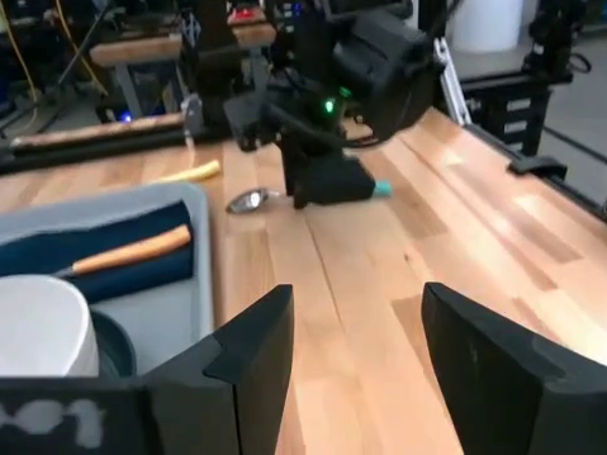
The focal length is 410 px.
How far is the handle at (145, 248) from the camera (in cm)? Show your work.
Actual span ≈ 11.1 cm
Opposite edges: (73, 273), (189, 234)
Span in the image = √((189 − 73)² + (273 − 234)²) = 122 px
Distance from the camera = focal length × actual span ÷ span in the image = 410 × 11.1 ÷ 122 = 37.3 cm
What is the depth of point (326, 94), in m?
0.349
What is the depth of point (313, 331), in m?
0.314
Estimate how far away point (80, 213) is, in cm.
48.3
